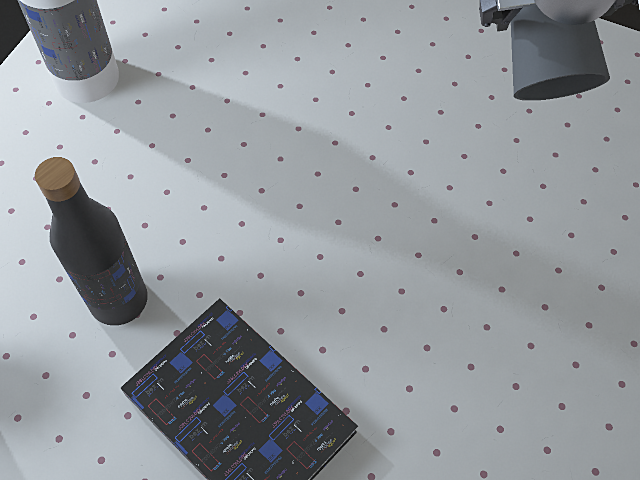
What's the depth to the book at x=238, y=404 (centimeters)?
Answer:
74.8 centimeters.
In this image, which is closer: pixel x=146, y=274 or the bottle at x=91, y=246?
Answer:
The bottle at x=91, y=246.
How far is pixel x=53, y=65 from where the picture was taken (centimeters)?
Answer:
88.7 centimeters.
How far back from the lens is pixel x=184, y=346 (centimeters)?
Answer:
77.4 centimeters.
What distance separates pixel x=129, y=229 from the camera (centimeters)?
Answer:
85.9 centimeters.
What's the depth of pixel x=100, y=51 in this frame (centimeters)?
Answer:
89.0 centimeters.
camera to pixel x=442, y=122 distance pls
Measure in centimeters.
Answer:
93.0 centimeters.
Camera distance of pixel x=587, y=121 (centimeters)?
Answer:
93.3 centimeters.
